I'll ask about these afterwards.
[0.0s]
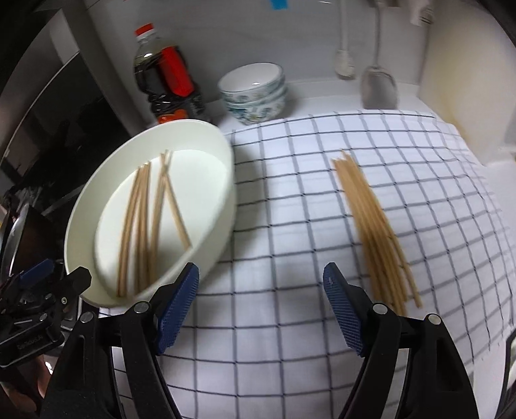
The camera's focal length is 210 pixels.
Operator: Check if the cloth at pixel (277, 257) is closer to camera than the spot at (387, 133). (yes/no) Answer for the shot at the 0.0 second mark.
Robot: yes
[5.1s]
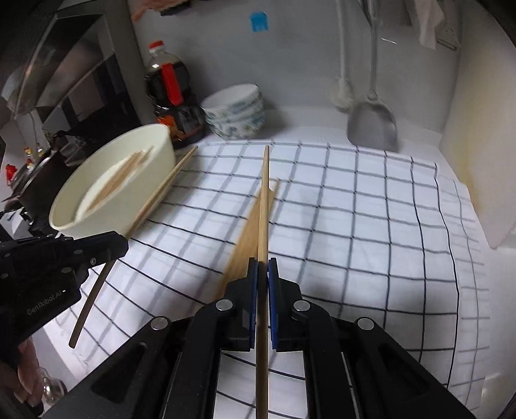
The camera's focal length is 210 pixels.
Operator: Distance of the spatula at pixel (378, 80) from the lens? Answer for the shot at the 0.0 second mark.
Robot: about 291 millimeters
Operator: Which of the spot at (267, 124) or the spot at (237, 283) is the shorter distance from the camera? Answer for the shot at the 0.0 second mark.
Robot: the spot at (237, 283)
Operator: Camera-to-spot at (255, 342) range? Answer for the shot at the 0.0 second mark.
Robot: about 176 millimeters
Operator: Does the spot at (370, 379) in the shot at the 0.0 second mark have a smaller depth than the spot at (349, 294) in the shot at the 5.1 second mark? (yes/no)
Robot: yes
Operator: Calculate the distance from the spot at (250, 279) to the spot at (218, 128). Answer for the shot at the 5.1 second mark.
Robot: about 323 millimeters
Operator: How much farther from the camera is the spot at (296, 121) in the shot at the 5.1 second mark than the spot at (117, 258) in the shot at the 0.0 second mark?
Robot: 176 millimeters
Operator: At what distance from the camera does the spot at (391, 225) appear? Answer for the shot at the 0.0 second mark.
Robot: about 216 millimeters
